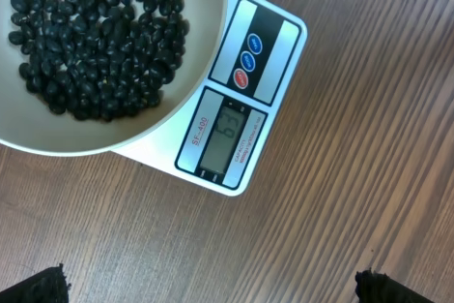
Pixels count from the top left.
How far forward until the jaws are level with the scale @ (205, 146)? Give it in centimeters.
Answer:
16.4 cm
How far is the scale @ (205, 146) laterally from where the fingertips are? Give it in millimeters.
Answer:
12 mm to the left
